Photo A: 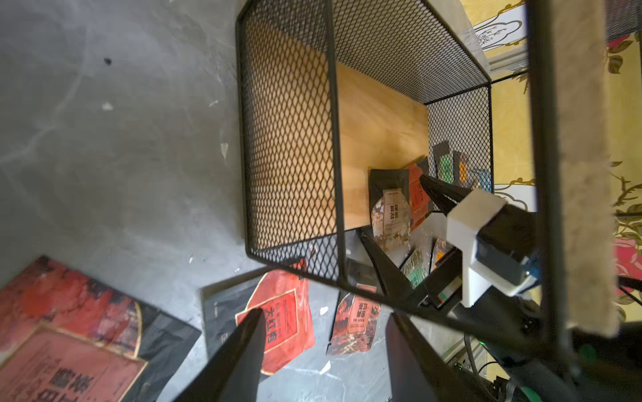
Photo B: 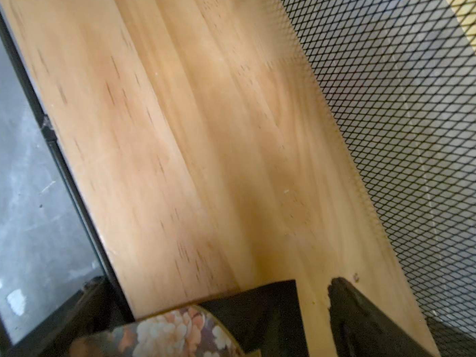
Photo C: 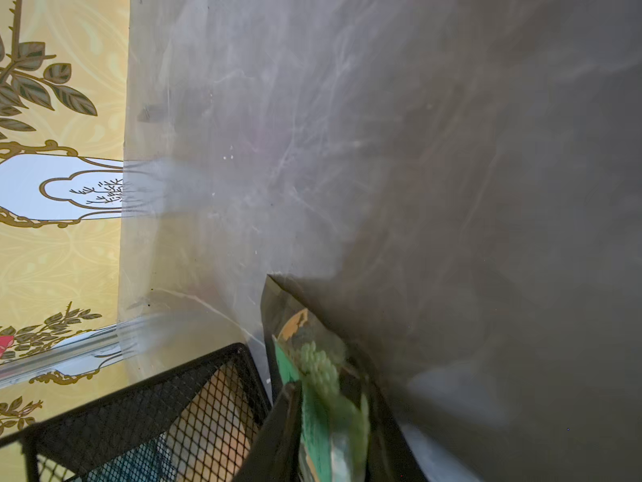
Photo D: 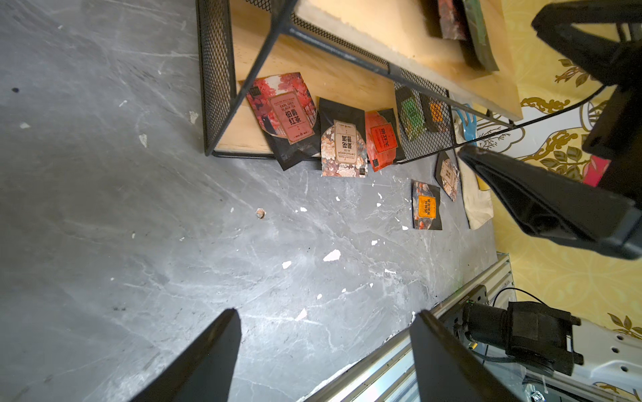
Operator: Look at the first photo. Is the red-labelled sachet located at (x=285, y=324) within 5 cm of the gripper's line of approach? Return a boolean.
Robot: False
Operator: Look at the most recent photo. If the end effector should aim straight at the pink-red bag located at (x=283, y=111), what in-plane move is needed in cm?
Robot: left by 4.2, then up by 5.4
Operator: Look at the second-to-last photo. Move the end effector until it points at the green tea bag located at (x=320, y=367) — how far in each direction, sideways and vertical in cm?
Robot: left by 0.3, then up by 1.2
